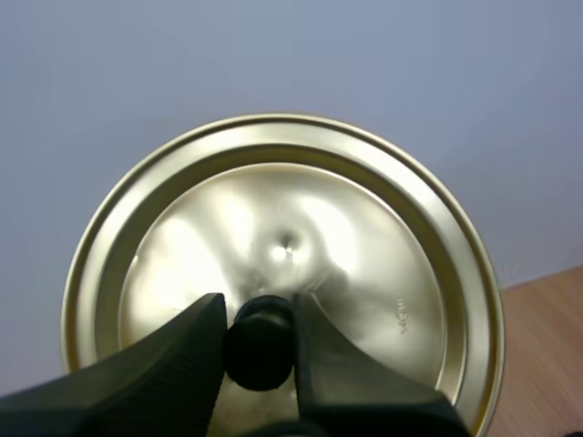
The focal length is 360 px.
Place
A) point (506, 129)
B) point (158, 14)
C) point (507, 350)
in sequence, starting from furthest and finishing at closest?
point (507, 350)
point (506, 129)
point (158, 14)

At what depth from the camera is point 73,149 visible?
0.832 ft

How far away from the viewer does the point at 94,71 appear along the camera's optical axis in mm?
238

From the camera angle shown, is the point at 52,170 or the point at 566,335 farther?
the point at 566,335

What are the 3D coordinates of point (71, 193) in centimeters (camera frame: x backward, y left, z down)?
(-26.5, 17.1, -1.8)

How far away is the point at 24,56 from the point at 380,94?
24.7cm

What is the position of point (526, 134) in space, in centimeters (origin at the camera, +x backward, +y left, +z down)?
(-33.2, -21.7, -7.9)

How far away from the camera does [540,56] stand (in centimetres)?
28.5

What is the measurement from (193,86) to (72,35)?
83 millimetres

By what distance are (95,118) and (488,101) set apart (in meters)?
0.310

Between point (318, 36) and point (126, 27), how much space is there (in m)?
0.128

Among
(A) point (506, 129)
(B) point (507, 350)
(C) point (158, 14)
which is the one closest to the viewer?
(C) point (158, 14)

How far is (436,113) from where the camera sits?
0.955 ft

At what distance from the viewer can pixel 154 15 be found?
23.1cm

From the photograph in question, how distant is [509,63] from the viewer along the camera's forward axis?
0.281m

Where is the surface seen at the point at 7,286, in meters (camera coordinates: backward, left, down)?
(-0.288, 0.239, 0.057)

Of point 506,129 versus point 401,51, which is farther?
point 506,129

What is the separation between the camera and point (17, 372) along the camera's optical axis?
358 millimetres

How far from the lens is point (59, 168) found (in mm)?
256

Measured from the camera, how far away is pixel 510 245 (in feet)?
1.453

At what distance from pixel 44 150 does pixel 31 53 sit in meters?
0.064

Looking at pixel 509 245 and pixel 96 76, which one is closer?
pixel 96 76

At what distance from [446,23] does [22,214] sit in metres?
0.341
